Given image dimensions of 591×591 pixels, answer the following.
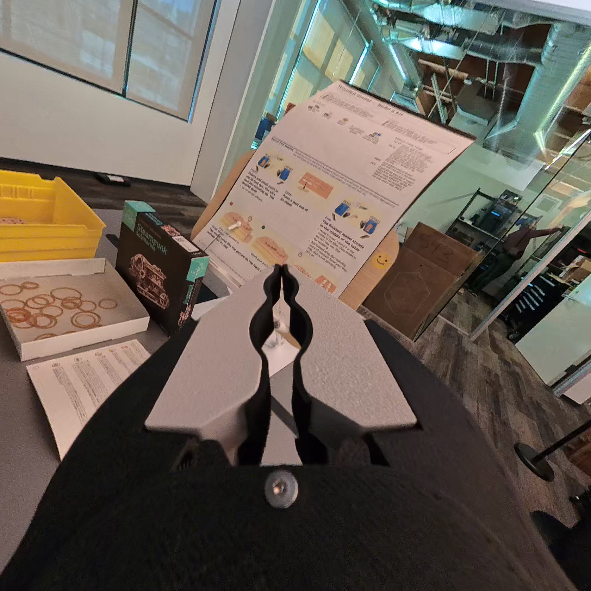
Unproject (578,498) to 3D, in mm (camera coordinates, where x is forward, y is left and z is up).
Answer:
(1800, -1703, -1223)

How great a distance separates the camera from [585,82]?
3438 mm

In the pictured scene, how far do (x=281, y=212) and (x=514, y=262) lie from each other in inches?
236.31

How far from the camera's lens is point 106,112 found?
245.1 cm

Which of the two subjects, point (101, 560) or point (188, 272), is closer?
point (101, 560)

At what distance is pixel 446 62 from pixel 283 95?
2704mm

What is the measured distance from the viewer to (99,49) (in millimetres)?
2223

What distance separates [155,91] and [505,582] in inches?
143.30

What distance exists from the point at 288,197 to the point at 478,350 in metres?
3.652

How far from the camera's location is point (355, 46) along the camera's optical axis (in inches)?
175.79

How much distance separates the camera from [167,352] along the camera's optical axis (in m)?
0.083

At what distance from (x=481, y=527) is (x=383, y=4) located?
4.436 m

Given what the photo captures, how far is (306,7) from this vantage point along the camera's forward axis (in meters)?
3.421

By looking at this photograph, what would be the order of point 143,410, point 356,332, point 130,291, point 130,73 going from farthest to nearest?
point 130,73, point 130,291, point 356,332, point 143,410

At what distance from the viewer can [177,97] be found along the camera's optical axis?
2.889 metres

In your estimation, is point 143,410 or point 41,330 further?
point 41,330

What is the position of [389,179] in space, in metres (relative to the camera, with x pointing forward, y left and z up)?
(0.424, -0.138, 0.173)

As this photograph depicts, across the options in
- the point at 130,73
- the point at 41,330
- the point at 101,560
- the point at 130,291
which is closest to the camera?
the point at 101,560

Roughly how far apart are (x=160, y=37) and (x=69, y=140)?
48.52 inches

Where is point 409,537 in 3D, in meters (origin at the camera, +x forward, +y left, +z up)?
(0.046, -0.018, -0.038)

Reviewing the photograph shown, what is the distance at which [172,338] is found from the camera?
8.7 centimetres

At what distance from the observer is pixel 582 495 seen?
1783 millimetres

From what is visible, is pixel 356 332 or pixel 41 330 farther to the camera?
pixel 41 330
